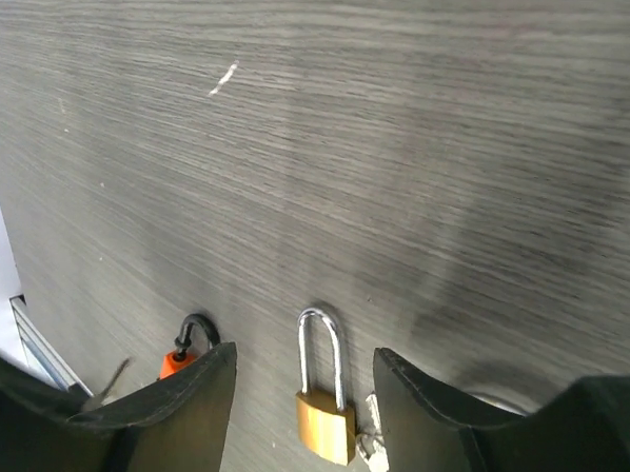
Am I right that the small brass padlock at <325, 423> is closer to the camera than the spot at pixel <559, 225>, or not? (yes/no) No.
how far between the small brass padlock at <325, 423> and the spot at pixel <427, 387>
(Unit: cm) Approximately 12.3 cm.
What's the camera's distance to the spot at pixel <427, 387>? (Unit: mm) Approximately 92 mm.
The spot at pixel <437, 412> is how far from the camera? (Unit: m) Approximately 0.077 m.
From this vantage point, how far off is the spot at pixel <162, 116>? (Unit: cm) Approximately 21.3 cm.
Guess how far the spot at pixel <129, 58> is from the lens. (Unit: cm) Approximately 21.1 cm.
